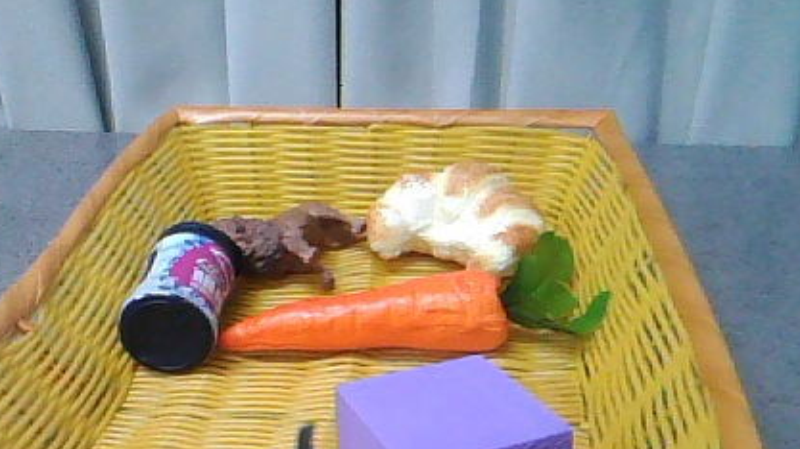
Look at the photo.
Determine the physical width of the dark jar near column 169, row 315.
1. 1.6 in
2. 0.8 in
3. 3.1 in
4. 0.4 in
1. 1.6 in

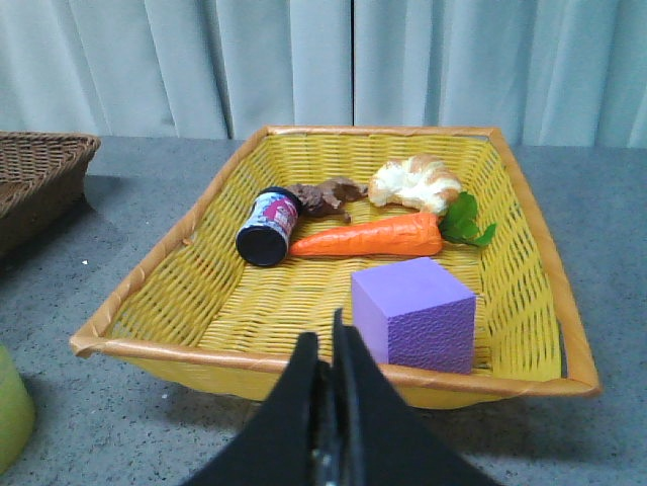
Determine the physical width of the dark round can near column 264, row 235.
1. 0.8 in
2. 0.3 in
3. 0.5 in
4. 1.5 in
4. 1.5 in

